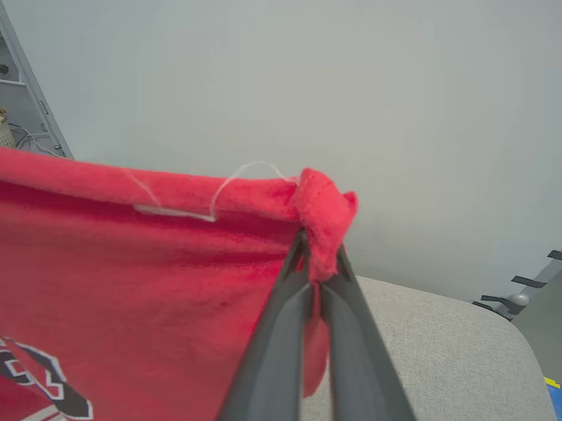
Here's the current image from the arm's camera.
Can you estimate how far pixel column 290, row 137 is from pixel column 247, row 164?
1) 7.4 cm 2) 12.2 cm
2
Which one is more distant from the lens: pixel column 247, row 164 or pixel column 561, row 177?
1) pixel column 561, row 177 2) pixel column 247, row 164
2
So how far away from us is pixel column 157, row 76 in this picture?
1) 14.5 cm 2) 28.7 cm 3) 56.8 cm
3
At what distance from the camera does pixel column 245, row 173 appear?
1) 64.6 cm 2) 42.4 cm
1
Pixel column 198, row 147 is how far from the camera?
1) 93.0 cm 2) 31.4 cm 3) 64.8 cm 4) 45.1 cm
3
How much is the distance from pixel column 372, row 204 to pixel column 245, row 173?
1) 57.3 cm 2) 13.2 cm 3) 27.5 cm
3
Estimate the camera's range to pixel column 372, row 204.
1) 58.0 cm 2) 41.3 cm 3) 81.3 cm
1
